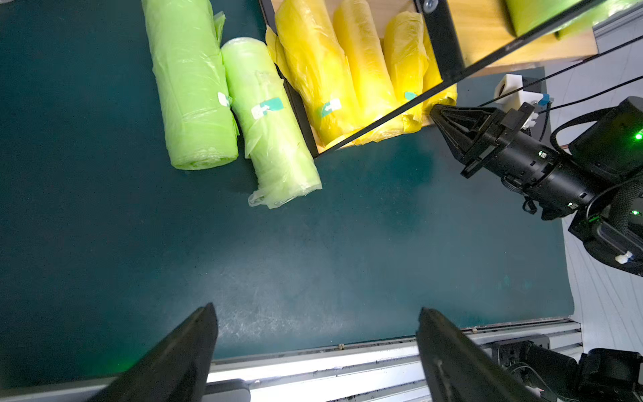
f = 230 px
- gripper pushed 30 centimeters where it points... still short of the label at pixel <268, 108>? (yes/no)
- No
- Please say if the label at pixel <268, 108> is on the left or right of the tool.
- left
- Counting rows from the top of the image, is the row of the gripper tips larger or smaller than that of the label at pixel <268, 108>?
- Larger
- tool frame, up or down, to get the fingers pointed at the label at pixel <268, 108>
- Up
